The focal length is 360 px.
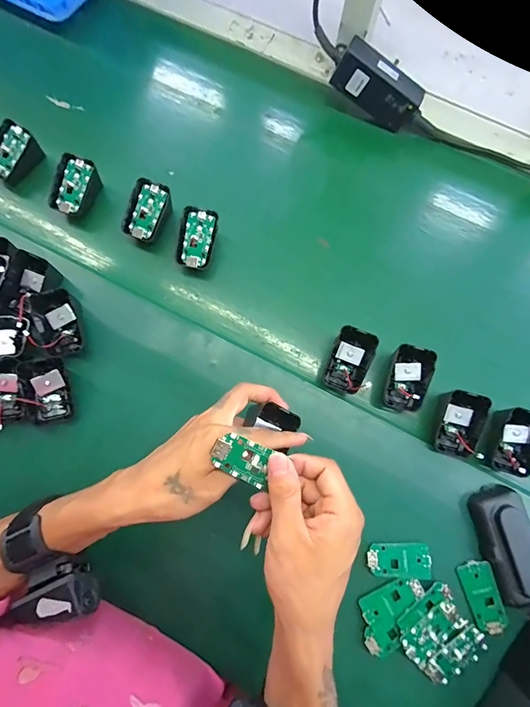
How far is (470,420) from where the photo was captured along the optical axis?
388mm

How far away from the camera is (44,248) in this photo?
444mm

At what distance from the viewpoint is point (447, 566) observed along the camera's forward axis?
1.191 feet

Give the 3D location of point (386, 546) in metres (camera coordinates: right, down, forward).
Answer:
(0.126, 0.200, 0.368)

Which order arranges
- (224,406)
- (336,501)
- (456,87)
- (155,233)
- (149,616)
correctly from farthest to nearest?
(456,87), (155,233), (149,616), (224,406), (336,501)

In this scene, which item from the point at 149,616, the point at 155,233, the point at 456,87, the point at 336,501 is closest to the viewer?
the point at 336,501

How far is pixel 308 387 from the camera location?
1.322ft

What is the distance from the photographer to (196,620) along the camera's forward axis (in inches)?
14.22

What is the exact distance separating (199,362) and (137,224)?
0.19 meters

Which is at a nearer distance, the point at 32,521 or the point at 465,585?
the point at 32,521

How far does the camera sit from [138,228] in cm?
42.5

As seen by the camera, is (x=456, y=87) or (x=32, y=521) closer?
(x=32, y=521)

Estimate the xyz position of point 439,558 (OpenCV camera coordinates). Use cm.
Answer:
(17.9, 21.0, 36.4)

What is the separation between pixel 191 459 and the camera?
10.51 inches

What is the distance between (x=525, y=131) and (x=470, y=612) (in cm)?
63.3

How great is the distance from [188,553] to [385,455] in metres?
0.24

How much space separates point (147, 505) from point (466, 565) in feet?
1.07

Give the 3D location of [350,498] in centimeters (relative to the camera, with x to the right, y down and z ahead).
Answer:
(6.2, 10.6, 26.0)

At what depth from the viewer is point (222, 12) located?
21.46 inches

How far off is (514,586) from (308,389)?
0.28m

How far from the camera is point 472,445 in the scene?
1.246ft

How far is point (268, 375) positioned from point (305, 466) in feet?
0.47

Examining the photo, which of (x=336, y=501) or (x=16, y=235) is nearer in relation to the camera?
(x=336, y=501)
